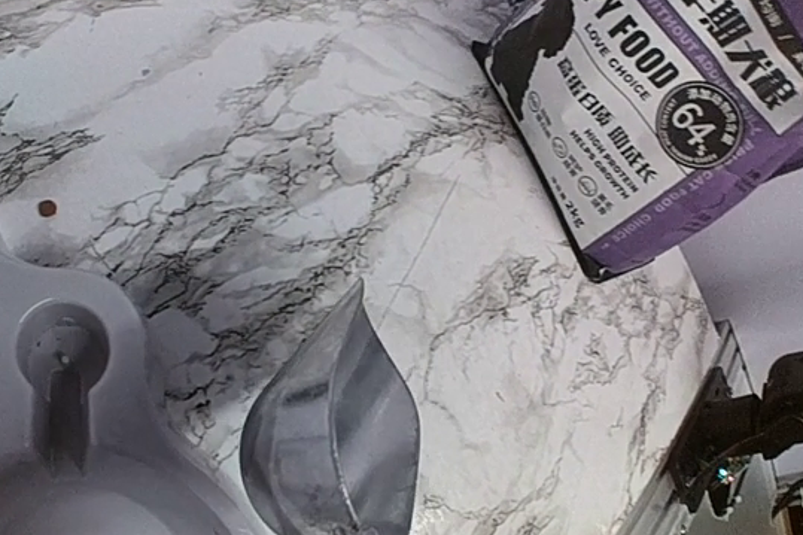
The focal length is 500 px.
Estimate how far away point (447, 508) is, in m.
0.26
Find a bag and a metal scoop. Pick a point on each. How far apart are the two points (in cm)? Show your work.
Bag: pixel (659, 85), depth ≈ 29.7 cm
Metal scoop: pixel (331, 431), depth ≈ 10.6 cm
Offset across the image ≈ 30.8 cm
Depth offset = 29.7 − 10.6 = 19.1 cm
Straight-line distance = √(offset across the image² + depth offset²) = √(30.8² + 19.1²) = 36.2 cm
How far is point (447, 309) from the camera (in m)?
0.30
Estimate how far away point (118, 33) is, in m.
0.25
